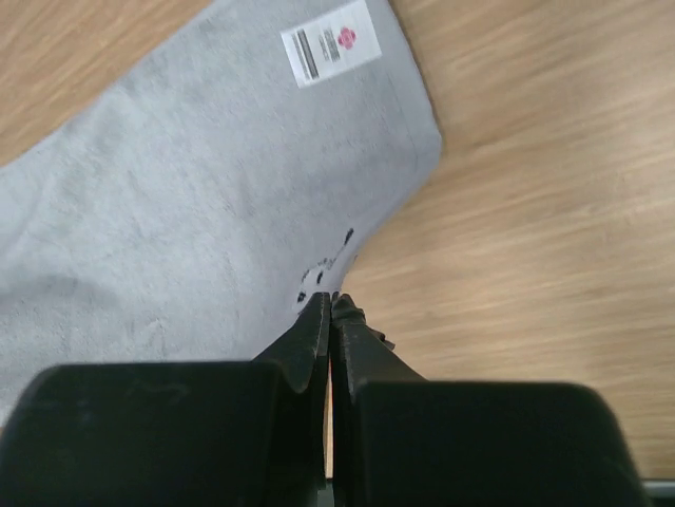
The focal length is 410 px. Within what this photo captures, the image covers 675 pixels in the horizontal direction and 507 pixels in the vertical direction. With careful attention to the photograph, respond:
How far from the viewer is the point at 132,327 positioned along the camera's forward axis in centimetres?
37.5

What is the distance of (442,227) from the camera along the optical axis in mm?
237

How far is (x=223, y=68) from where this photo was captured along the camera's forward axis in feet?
0.828

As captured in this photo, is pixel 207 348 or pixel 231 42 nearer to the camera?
pixel 231 42

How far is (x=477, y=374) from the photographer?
0.261 meters

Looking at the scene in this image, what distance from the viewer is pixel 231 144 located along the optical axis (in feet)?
0.883

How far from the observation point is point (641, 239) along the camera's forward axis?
0.661 feet

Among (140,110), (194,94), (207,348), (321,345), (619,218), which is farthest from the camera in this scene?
(207,348)

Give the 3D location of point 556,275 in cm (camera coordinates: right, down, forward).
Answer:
(11.8, 1.2, 22.3)

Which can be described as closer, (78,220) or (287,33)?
(287,33)

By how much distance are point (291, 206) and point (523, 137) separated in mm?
141

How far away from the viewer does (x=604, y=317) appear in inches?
8.69

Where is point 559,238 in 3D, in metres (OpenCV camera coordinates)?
(0.116, -0.008, 0.215)

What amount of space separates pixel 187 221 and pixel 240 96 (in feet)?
0.339

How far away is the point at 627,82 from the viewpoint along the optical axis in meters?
0.183

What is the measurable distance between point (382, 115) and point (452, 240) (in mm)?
81

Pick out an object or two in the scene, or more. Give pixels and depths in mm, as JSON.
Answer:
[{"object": "white label", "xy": [329, 43], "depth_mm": 224}]

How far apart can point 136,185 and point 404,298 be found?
0.217 meters
